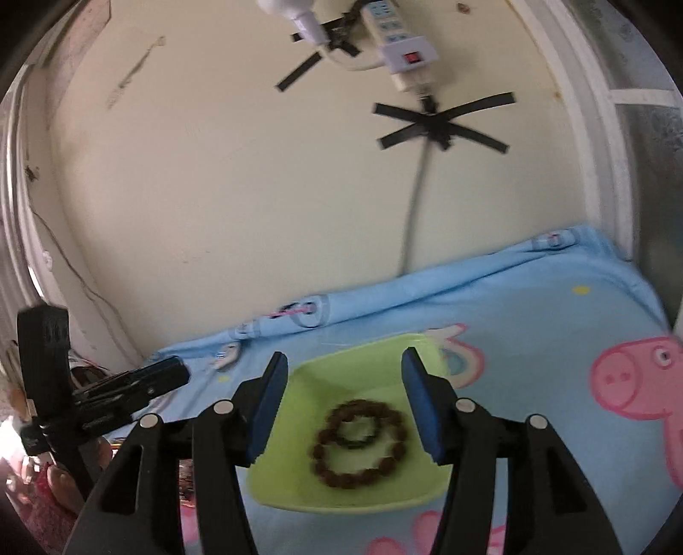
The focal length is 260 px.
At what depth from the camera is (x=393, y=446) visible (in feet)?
0.622

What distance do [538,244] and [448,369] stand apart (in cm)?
24.8

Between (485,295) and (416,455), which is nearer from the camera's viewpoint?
(416,455)

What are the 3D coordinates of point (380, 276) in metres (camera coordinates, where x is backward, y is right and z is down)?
(-0.435, 0.060, -0.026)

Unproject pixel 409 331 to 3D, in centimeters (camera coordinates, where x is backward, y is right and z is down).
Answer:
(-34.6, 8.9, 5.3)

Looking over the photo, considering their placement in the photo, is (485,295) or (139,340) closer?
(485,295)

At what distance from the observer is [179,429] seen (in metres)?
0.066

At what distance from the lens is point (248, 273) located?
1.577 feet

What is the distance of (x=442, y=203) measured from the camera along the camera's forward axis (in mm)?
359

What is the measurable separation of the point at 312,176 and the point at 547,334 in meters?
0.382

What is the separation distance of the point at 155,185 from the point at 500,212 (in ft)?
2.154

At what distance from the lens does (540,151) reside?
28.1 cm

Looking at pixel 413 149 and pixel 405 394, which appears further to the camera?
pixel 413 149

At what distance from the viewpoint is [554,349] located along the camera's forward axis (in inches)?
7.80

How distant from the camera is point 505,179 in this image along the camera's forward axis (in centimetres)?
31.9

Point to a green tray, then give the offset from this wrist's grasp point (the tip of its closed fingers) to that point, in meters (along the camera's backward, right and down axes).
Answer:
[277, 483], offset (-0.055, -0.060, 0.133)

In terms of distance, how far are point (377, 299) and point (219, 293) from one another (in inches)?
13.29

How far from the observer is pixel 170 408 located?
1.343 ft
